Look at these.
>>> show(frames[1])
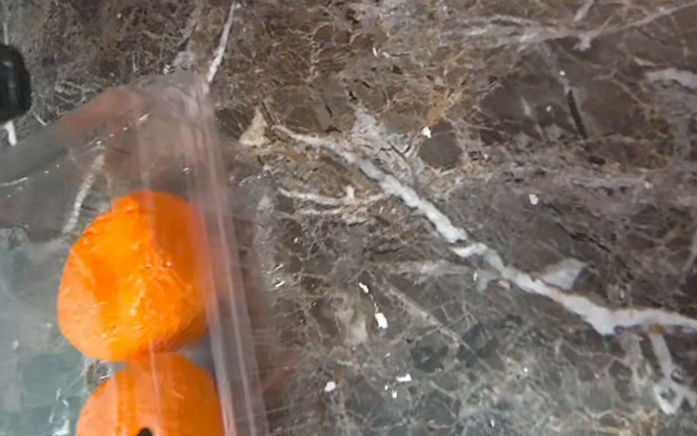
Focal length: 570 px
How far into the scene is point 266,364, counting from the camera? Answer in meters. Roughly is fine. 0.23m.
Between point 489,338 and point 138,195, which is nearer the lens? Point 489,338.
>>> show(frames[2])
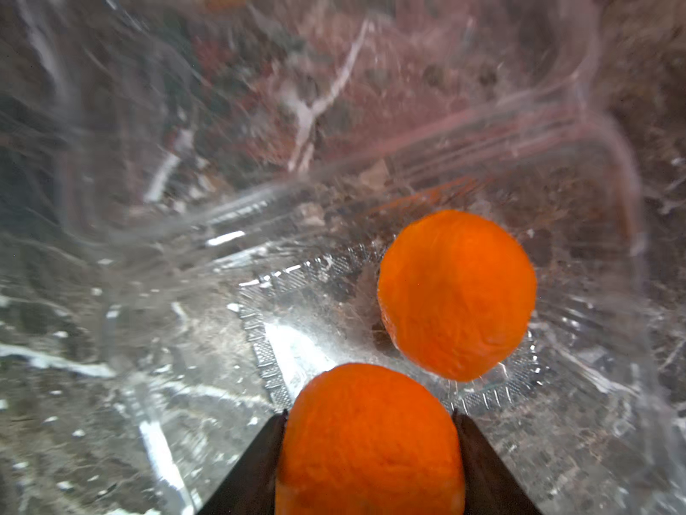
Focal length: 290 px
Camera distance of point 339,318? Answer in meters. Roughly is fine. 0.15m.
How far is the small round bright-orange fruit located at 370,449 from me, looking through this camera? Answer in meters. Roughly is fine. 0.07m.
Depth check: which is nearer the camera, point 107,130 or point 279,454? Point 279,454.
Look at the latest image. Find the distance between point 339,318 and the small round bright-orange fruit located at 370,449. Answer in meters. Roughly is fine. 0.08m.
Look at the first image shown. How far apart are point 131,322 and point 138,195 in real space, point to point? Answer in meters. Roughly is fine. 0.04m.
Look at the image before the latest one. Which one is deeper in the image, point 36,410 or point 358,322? Point 36,410.
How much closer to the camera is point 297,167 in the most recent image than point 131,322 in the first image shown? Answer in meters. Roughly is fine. 0.07m.
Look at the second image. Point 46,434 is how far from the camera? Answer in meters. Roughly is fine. 0.17m.
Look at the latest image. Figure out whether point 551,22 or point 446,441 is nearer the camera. Point 446,441.
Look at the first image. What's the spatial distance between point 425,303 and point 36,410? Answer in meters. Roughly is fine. 0.19m.
